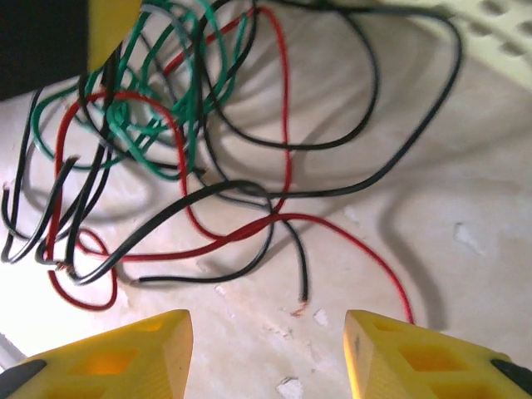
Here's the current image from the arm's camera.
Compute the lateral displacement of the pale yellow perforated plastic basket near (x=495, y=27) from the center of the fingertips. 8.5 cm to the right
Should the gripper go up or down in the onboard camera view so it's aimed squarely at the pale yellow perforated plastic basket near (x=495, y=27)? up
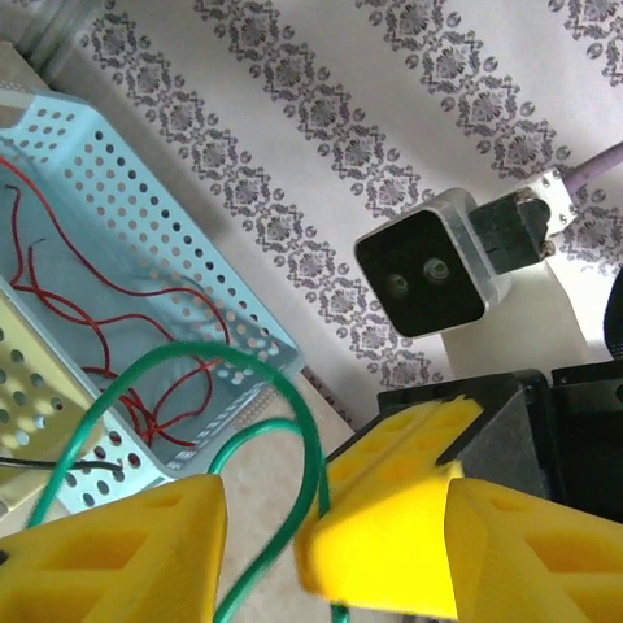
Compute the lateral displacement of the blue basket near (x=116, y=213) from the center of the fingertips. 19.5 cm to the left
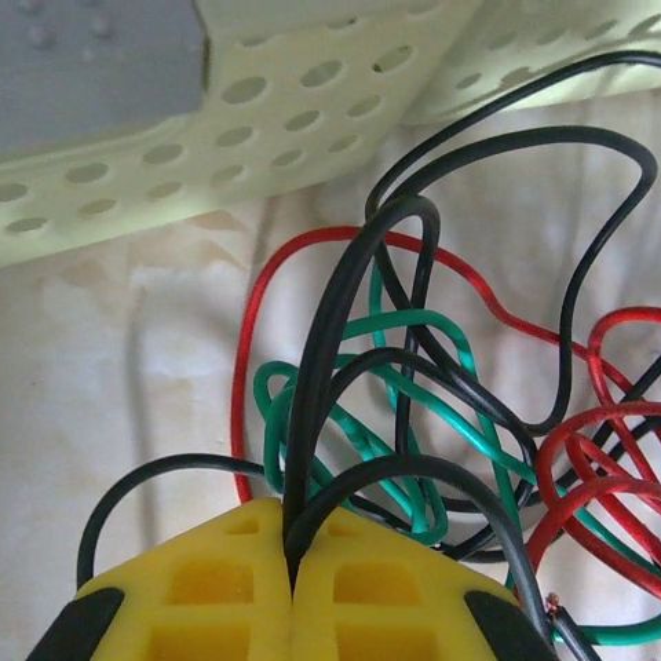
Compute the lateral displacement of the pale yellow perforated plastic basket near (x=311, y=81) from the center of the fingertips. 0.3 cm to the right
